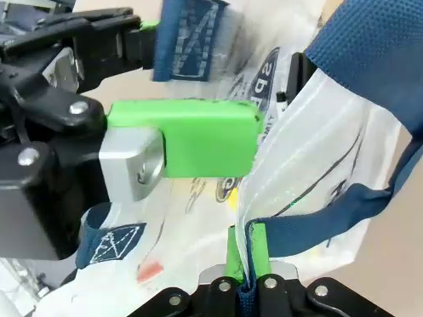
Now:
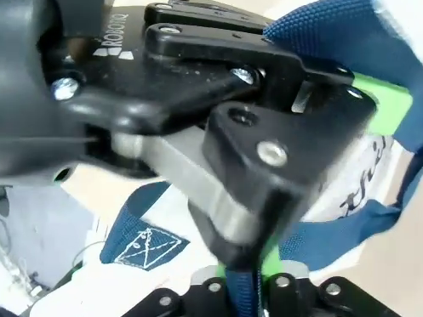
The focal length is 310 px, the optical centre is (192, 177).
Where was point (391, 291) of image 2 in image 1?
[387, 290]
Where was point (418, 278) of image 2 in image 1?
[413, 278]
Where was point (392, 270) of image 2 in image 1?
[388, 270]
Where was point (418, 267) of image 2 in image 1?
[413, 267]
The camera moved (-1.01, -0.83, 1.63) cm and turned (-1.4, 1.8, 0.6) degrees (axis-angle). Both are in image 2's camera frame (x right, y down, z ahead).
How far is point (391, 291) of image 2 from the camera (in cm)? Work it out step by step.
Match in image 1: (387, 290)
Lens distortion: too large to triangulate
Depth by eye ≈ 28.2 cm
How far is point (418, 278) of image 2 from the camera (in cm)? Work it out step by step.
Match in image 1: (413, 278)
Lens distortion: too large to triangulate
Depth by eye ≈ 26.3 cm
